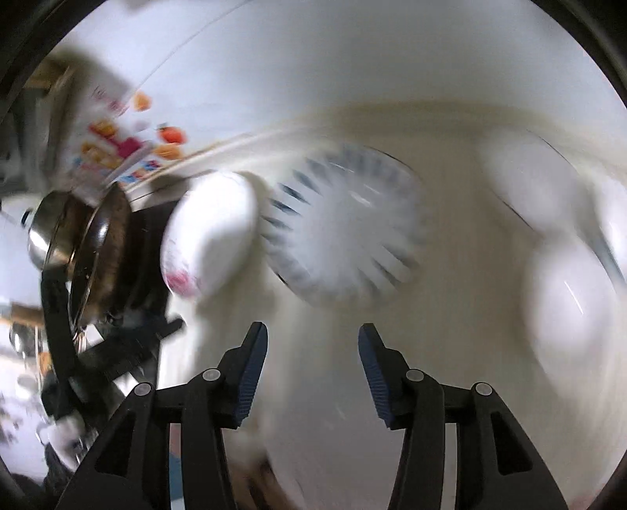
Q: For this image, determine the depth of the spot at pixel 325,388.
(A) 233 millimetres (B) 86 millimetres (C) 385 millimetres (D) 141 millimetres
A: A
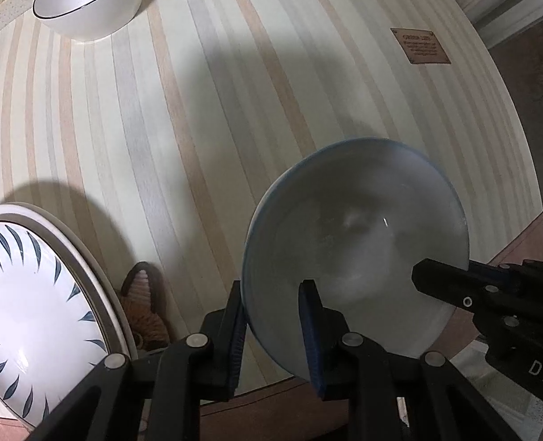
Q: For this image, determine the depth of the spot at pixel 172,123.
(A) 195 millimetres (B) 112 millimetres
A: A
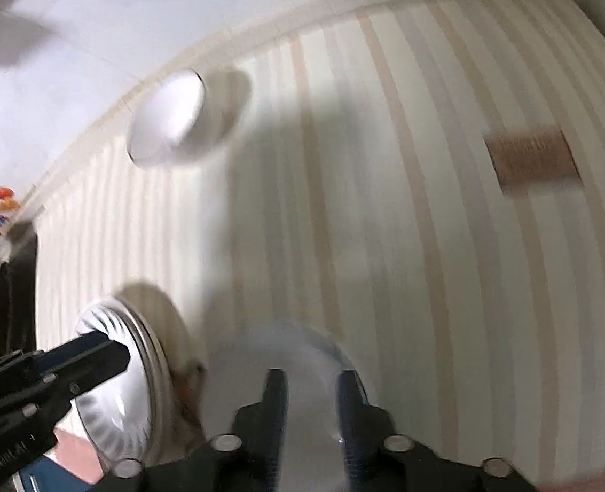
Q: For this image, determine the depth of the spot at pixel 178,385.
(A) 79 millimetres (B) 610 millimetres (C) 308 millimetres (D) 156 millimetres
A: C
